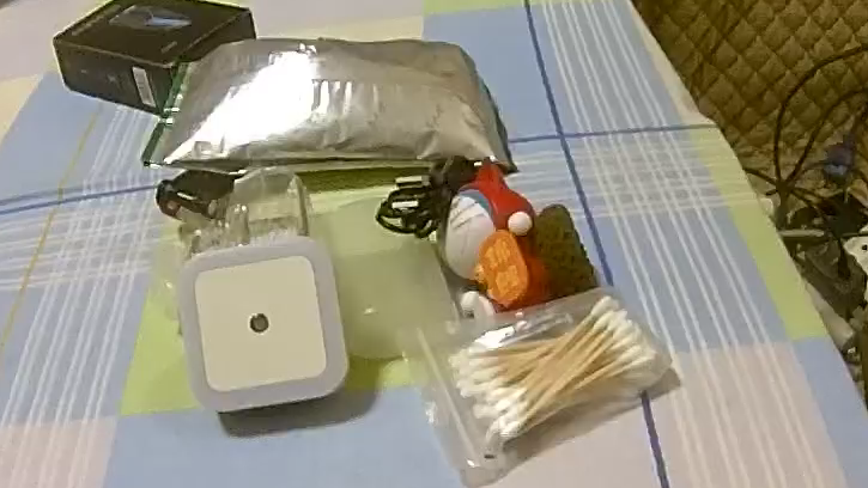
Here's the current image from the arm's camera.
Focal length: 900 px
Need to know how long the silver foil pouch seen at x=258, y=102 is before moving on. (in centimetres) I'd say 18.7 centimetres.
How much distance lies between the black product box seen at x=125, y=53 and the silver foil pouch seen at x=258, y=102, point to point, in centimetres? Around 14.1 centimetres.
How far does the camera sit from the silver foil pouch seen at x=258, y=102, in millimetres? 470 millimetres or so.
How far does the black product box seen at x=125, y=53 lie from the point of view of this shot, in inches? Roughly 21.4 inches from the viewpoint.
